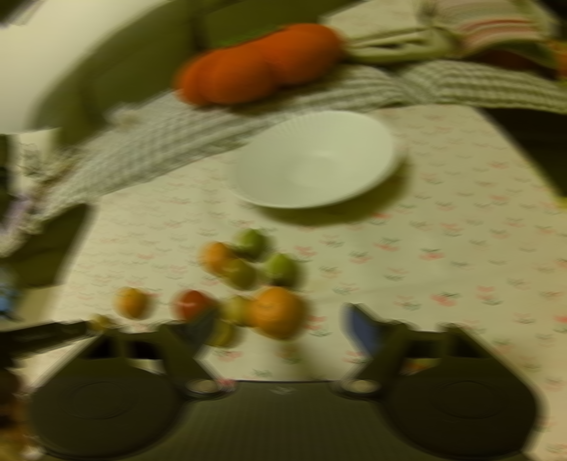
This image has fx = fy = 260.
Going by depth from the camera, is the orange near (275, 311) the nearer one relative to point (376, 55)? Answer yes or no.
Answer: yes
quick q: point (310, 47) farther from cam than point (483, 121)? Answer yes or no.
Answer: yes
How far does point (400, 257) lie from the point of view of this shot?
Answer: 223 mm
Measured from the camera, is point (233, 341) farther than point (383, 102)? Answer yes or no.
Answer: no
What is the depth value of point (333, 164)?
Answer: 331 mm
